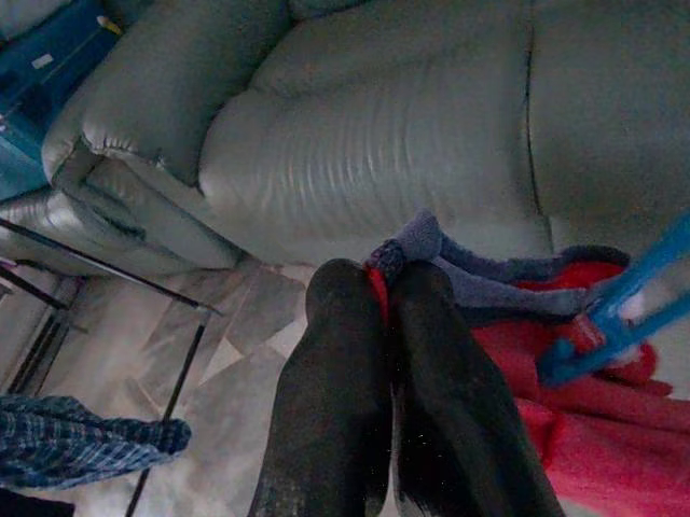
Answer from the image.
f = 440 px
I'd like the distance from the camera to point x=182, y=499. I need it in cm.
86.1 cm

Please determine how far apart point x=115, y=177 and point x=182, y=499 are. I need it in cm.
65.5 cm

At what distance from the camera does point x=115, y=177 appear? I need it in cm.
84.6 cm

Distance of point x=196, y=21 from camera < 100 cm? Answer yes or no.
yes

Please estimate how far point x=196, y=21 lies from point x=493, y=121. I need it in cm.
60.1 cm

